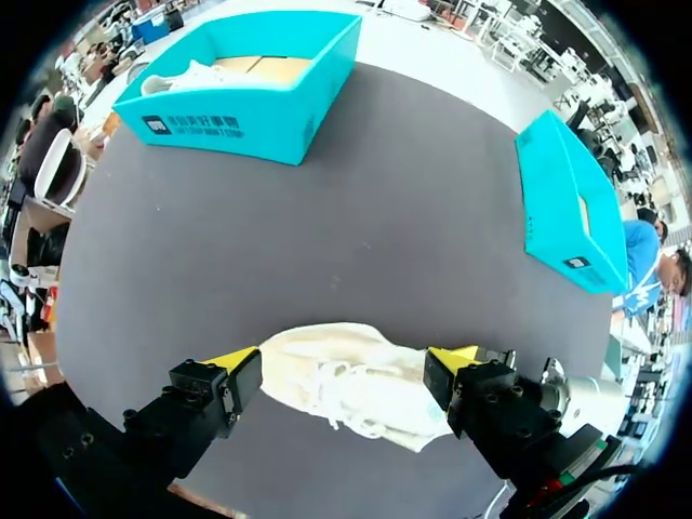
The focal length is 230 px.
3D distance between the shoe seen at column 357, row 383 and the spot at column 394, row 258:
6.5 inches
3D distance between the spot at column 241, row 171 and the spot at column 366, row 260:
8.7 inches
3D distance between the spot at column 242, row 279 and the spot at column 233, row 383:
8.6 inches
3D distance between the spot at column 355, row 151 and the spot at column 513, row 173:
13.2 inches
